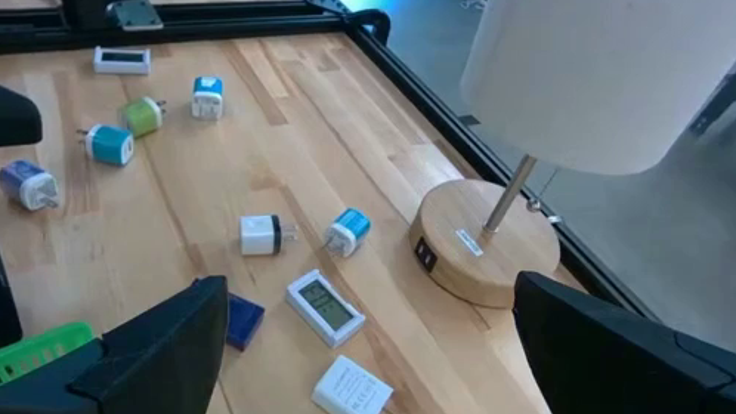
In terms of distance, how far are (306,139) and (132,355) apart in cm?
50.4

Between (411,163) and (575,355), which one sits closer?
(575,355)

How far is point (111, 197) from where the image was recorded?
1.412ft

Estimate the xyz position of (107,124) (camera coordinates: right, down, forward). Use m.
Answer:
(-0.278, -0.087, 0.497)

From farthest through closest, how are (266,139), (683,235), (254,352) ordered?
(683,235), (266,139), (254,352)

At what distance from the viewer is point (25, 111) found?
0.886 feet

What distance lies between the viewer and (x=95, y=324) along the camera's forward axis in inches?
13.56

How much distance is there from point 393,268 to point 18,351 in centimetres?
29.6

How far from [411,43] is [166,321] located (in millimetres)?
2853

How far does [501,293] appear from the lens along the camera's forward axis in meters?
0.431

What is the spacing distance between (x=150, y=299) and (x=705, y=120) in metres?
3.358

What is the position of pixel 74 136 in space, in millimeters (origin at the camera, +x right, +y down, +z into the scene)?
(-300, -72, 474)

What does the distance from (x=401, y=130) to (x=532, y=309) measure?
527mm

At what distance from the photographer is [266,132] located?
55.0 cm

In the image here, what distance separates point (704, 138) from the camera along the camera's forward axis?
287.3 cm

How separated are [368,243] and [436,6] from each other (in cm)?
311.0

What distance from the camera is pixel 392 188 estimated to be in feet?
1.745

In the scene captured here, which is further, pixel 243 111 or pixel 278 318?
pixel 243 111

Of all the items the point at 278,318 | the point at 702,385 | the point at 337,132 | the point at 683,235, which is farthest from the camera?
the point at 683,235

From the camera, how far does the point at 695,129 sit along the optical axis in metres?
2.924

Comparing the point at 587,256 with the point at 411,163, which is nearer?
the point at 587,256

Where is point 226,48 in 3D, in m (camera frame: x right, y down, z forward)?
(-0.195, -0.219, 0.659)

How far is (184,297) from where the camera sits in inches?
3.54
